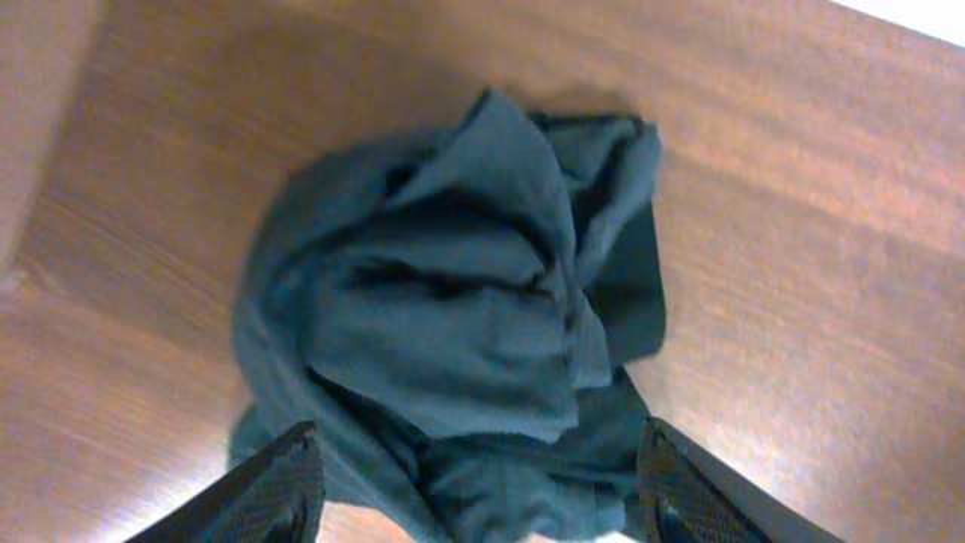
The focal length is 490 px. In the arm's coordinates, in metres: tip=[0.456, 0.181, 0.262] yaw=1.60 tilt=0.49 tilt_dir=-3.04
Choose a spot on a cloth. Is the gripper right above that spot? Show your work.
Cloth: at (454, 261)
Where the gripper would land: (493, 346)
Offset right in the picture ≈ -0.021 m
Offset up in the picture ≈ 0.045 m
Picture right, in the arm's axes = (cos(yaw), sin(yaw)) = (cos(1.60), sin(1.60)) = (-0.029, 1.000)
Picture up, in the arm's axes = (-sin(yaw), cos(yaw)) = (-1.000, -0.029)
Move = offset right · picture right + offset up · picture up = -0.021 · (-0.029, 1.000) + 0.045 · (-1.000, -0.029) = (-0.044, -0.022) m
Goal = tip + move = (0.456, 0.181) + (-0.044, -0.022) = (0.412, 0.159) m
Distance to move = √((-0.044)² + (-0.022)²) = 0.049 m
Lined up (within 0.02 m)? 0.049 ≥ 0.02, so no
